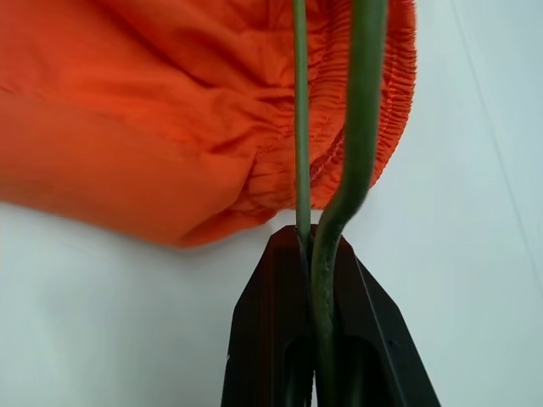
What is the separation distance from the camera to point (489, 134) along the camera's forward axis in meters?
0.25

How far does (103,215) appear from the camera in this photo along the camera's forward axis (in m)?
0.11

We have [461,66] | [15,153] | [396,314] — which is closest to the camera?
[396,314]

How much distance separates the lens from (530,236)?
269 mm

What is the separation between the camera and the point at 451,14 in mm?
241

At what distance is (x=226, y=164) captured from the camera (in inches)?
4.55

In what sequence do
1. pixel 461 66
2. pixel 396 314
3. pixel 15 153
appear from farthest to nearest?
1. pixel 461 66
2. pixel 15 153
3. pixel 396 314

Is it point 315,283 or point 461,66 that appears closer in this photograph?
point 315,283

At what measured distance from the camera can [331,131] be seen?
4.82 inches

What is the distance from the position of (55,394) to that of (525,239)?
32.1 cm

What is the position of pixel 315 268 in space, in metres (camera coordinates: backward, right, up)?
(-0.064, 0.009, -0.012)

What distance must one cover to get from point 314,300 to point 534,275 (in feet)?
0.97

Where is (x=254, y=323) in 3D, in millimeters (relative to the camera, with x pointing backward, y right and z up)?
(-60, -2, -22)

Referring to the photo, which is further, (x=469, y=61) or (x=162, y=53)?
(x=469, y=61)

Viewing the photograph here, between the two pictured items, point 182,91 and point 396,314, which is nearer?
point 396,314

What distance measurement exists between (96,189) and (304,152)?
0.07 meters

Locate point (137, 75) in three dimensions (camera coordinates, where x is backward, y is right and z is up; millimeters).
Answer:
(-121, -47, 47)

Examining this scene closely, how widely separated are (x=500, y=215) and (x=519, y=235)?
0.03 metres

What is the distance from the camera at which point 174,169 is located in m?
0.11

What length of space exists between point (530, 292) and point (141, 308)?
0.29 meters

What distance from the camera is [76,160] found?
0.342 feet

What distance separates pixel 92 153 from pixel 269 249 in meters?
0.07

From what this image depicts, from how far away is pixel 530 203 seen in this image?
0.895 ft
